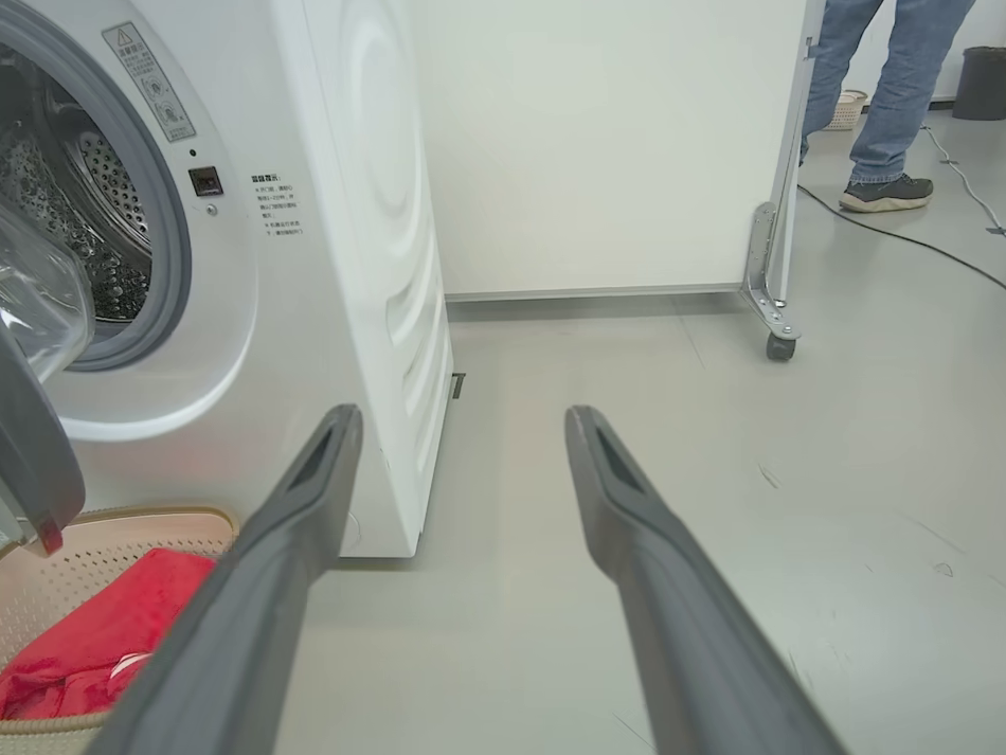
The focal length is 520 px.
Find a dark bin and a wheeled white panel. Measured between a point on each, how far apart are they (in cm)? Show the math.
Dark bin: at (992, 83), depth ≈ 186.3 cm
Wheeled white panel: at (612, 150), depth ≈ 85.5 cm
Offset across the image ≈ 202.0 cm
Depth offset = 186.3 - 85.5 = 100.8 cm
Distance = √(offset across the image² + depth offset²) = √(202.0² + 100.8²) = 225.8 cm
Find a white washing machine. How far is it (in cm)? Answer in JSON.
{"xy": [337, 258], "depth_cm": 40.3}
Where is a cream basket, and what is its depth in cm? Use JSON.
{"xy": [128, 521], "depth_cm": 55.4}
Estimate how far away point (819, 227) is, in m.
1.325
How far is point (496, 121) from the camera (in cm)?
85.0
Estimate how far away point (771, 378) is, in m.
0.840
